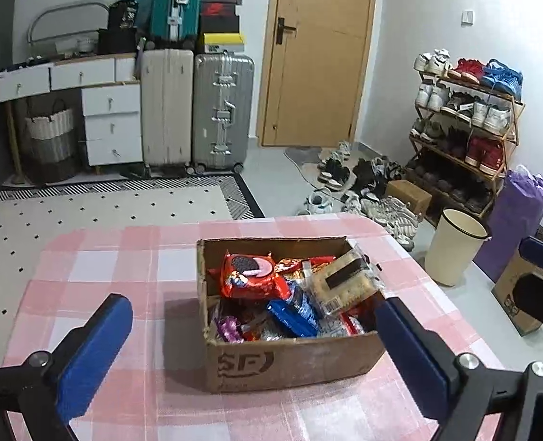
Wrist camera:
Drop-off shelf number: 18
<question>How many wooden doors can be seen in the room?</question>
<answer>There is one wooden door.</answer>
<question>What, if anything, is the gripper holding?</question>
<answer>The gripper isn't holding anything.</answer>
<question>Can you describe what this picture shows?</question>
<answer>An open cardboard box full of colourful packets sits on a pink checked surface between blue and black gripper fingers, with suitcases, a wooden door and a rack of shoes in the room behind.</answer>
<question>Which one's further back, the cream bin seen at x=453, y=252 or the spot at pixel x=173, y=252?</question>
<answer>the cream bin seen at x=453, y=252</answer>
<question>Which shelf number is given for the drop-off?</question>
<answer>The drop-off shelf number is 18.</answer>
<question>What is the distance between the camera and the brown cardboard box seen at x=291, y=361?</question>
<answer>28.0 centimetres</answer>
